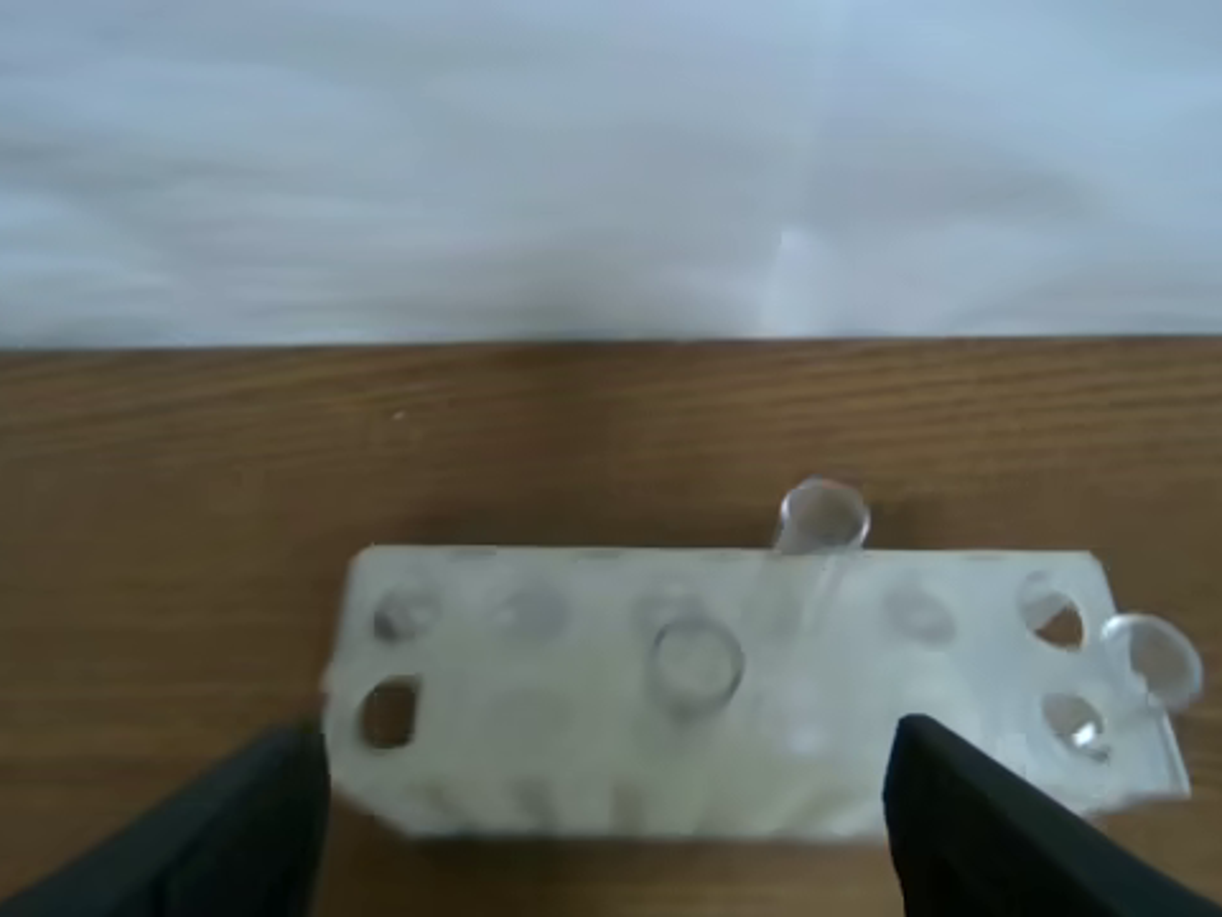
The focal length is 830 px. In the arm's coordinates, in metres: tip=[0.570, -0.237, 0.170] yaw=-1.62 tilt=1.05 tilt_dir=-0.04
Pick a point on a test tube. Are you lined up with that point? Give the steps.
Test tube: at (798, 607)
Spot straight below the gripper: (611, 912)
Error right in the picture: about 0.042 m
Error up in the picture: about 0.056 m
Picture right, in the arm's axes = (cos(yaw), sin(yaw)) = (cos(-1.62), sin(-1.62)) = (-0.049, -0.999)
Picture up, in the arm's axes = (-sin(yaw), cos(yaw)) = (0.999, -0.049)
Move = error right * picture right + error up * picture up = 0.042 * (-0.049, -0.999) + 0.056 * (0.999, -0.049) = (0.054, -0.045) m
New position = tip + move = (0.570, -0.237) + (0.054, -0.045) = (0.624, -0.282) m
Distance to move = sqrt(0.054^2 + (-0.045)^2) = 0.070 m
Lined up (within 0.02 m)? 0.070 >= 0.02, so no
